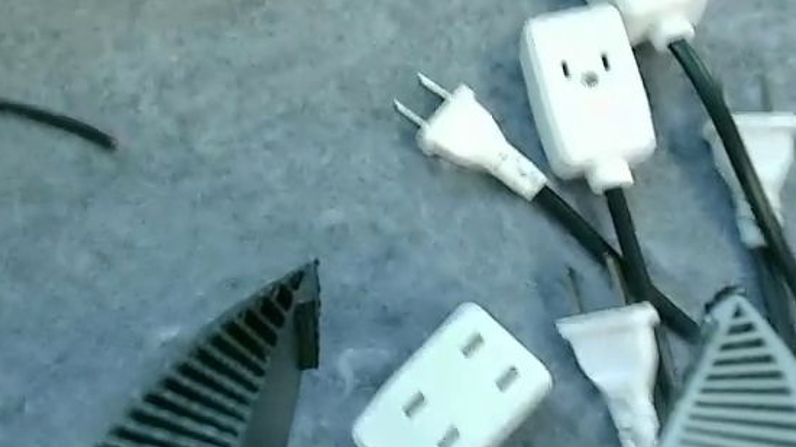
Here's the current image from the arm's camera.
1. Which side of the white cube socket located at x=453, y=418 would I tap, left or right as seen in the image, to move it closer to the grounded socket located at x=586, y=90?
Left.
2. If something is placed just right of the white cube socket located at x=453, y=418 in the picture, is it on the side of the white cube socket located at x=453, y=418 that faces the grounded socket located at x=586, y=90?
Yes.
